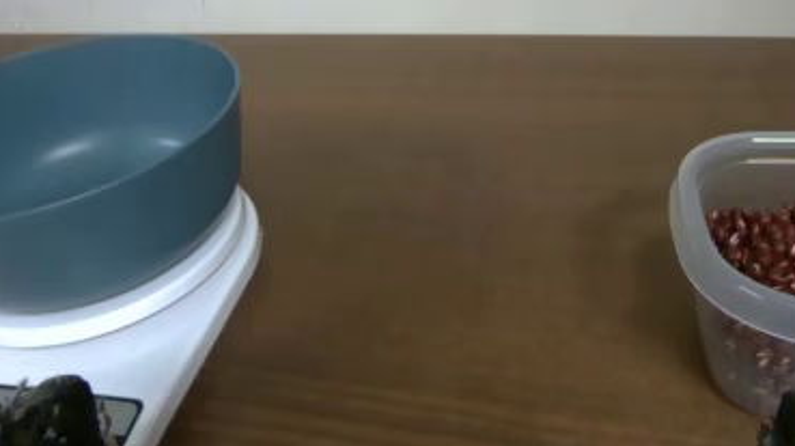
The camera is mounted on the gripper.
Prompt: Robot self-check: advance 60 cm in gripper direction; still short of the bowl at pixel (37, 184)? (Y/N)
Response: N.

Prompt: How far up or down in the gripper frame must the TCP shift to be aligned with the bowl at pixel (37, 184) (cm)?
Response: The gripper's vertical error to the bowl at pixel (37, 184), expressed in its own frame, is 9 cm down.

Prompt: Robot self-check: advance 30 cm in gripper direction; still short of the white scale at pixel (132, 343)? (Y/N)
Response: N.

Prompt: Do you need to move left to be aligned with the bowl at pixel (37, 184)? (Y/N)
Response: Y.

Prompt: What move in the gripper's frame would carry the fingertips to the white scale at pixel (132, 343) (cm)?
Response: The gripper should go 13 cm left, 12 cm down and 16 cm forward.

